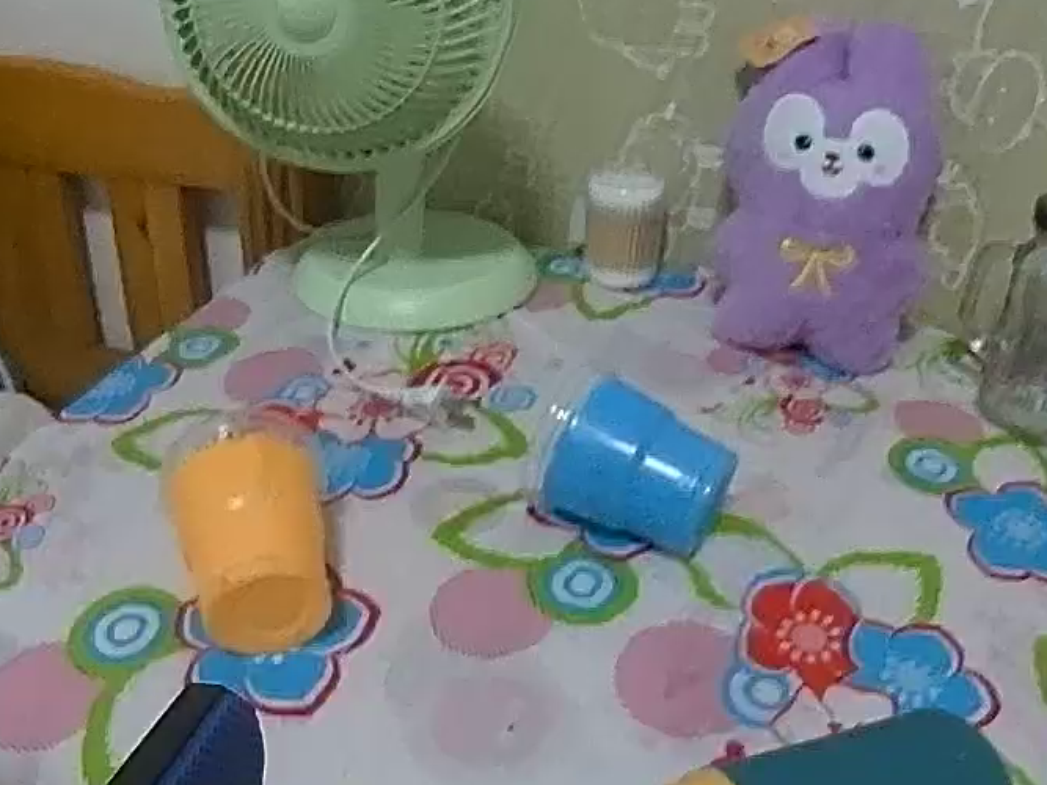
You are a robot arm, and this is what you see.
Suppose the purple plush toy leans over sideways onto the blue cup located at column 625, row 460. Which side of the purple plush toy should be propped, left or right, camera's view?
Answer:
Left.
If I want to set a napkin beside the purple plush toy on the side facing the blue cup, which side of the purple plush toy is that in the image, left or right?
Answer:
Left.
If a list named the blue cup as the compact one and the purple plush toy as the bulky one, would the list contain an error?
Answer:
No.
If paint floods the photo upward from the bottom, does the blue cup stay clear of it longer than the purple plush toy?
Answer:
No.
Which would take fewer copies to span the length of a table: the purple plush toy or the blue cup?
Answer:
The purple plush toy.
